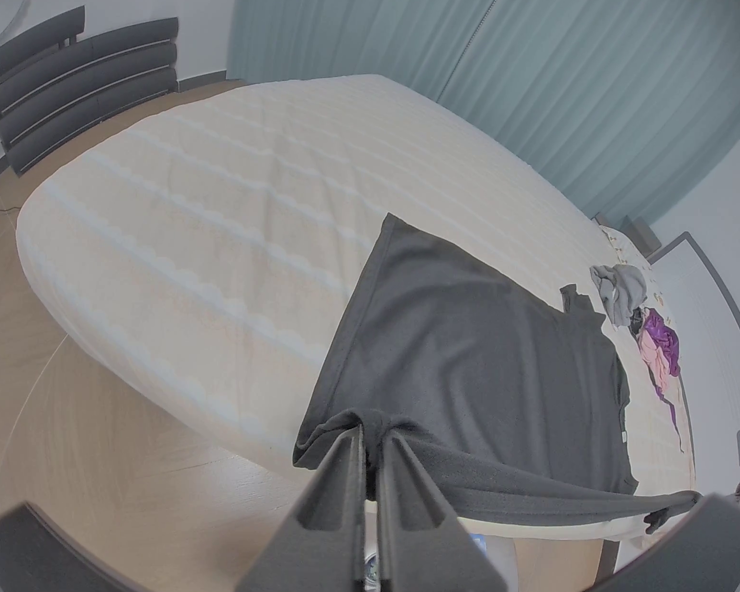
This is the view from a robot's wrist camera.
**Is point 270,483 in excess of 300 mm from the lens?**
yes

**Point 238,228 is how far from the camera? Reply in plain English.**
I'd estimate 244 mm.

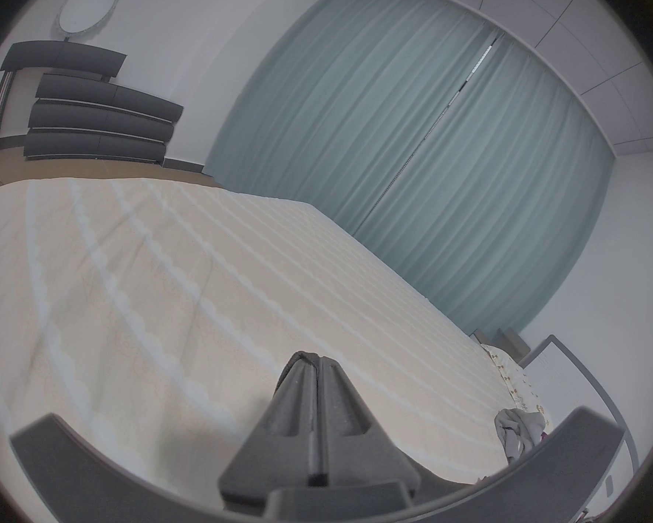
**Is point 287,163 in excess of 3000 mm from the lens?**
no

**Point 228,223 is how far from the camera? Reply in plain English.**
I'd estimate 368 mm.

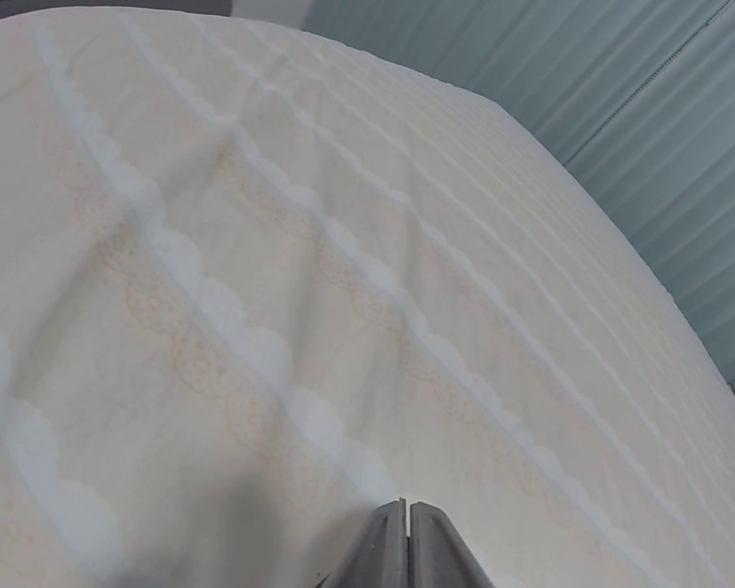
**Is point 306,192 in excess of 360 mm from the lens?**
no

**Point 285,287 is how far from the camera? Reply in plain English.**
I'd estimate 144 mm.

